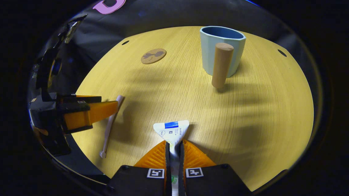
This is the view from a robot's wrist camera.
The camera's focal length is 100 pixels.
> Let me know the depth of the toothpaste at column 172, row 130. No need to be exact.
roughly 13 cm
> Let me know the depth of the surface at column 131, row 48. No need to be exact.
roughly 36 cm
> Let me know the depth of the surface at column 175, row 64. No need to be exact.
roughly 23 cm
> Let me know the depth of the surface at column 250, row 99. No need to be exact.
roughly 14 cm
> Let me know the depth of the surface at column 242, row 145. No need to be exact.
roughly 11 cm
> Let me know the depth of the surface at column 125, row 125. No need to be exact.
roughly 18 cm
